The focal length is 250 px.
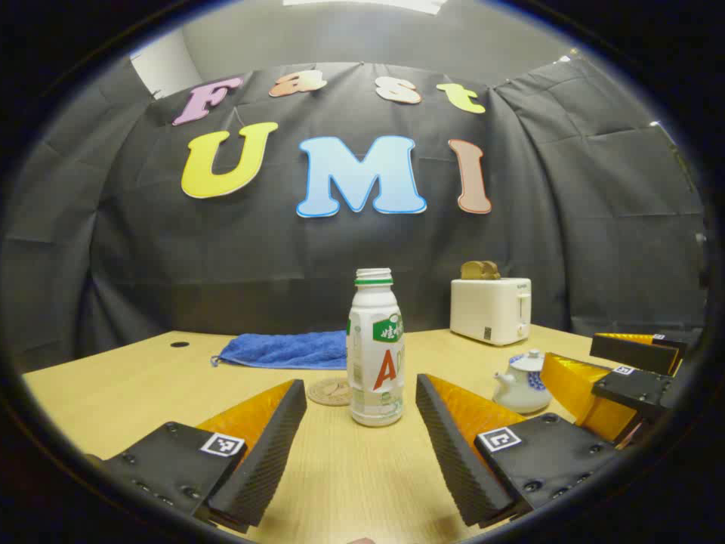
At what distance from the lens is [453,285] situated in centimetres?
66.7

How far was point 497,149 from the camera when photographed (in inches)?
29.48

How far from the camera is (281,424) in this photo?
0.087m

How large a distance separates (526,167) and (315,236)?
35.35 inches

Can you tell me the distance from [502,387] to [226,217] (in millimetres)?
782

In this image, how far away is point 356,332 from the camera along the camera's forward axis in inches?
9.55

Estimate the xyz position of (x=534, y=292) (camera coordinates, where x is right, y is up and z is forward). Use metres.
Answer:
(0.634, -0.080, 0.735)

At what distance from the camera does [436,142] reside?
70.7 centimetres

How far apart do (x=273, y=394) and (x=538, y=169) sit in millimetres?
1136

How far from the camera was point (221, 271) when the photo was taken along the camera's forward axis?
636 millimetres

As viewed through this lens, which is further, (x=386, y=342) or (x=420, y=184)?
(x=420, y=184)

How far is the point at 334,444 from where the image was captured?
0.686 feet

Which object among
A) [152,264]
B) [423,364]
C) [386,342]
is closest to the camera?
[386,342]

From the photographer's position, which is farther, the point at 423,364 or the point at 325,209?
the point at 325,209

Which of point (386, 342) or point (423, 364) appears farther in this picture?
point (423, 364)

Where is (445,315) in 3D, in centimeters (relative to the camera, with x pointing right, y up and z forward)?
(26.0, -15.2, 71.9)

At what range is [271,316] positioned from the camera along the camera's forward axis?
657 mm

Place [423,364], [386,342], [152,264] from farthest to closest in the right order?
[152,264]
[423,364]
[386,342]

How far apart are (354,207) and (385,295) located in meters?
0.484

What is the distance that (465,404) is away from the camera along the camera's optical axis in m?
0.097

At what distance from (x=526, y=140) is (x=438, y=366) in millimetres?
1094

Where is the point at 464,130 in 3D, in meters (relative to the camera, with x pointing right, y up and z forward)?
(0.398, 0.623, 0.730)

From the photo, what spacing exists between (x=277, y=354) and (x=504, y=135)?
1.218 m
